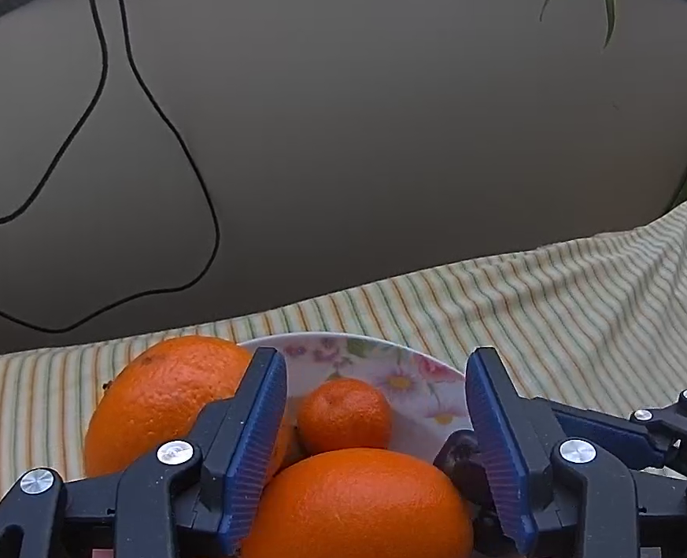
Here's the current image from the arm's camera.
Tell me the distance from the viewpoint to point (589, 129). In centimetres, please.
about 51.5 centimetres
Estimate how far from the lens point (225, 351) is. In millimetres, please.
about 145 millimetres
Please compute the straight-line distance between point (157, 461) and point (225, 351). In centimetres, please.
about 6.7 centimetres
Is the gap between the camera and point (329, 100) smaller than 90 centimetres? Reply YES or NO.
YES
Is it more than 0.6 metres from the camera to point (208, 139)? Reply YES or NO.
NO
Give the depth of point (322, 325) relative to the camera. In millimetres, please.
about 259 millimetres
